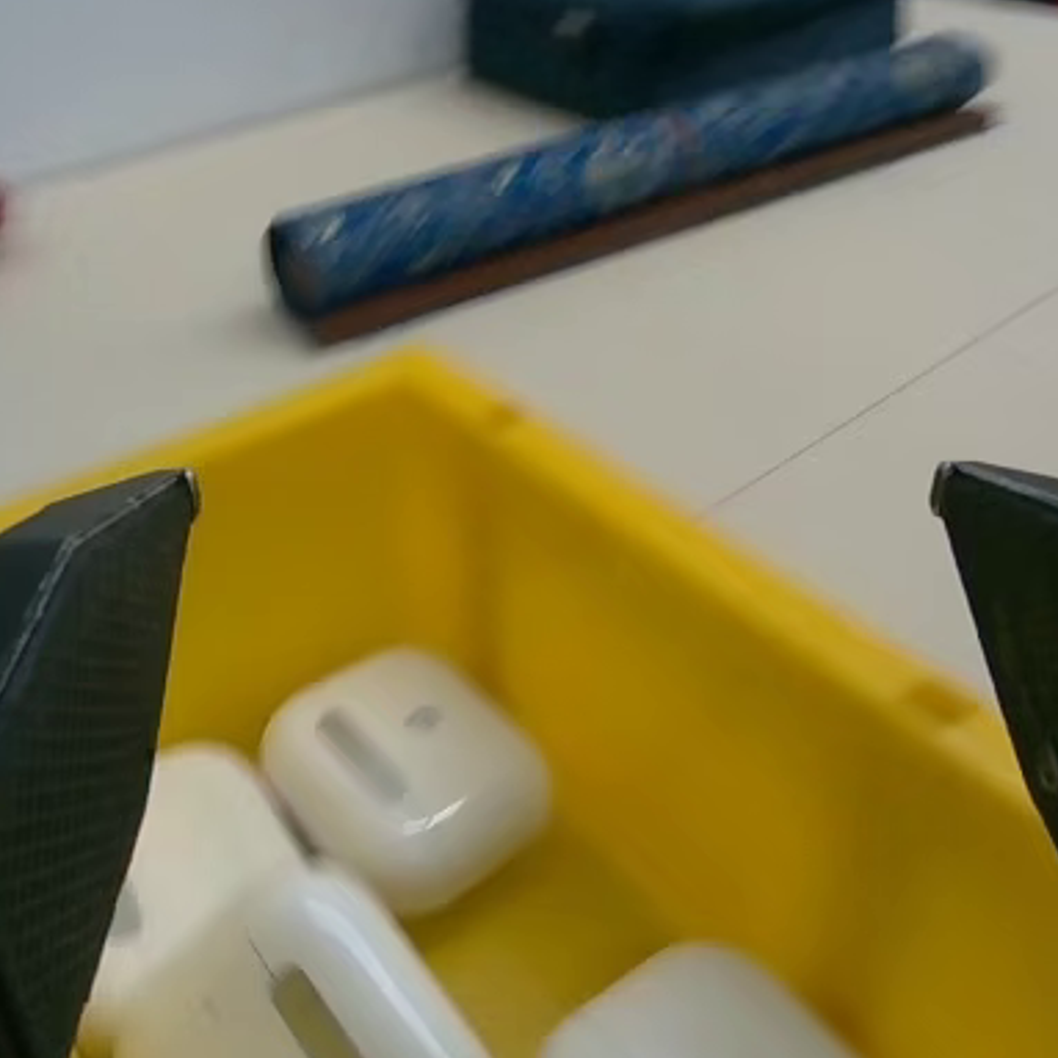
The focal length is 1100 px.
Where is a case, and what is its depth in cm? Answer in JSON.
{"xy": [401, 772], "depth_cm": 20.6}
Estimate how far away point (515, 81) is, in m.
0.638
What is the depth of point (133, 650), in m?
0.083
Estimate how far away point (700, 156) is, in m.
0.485
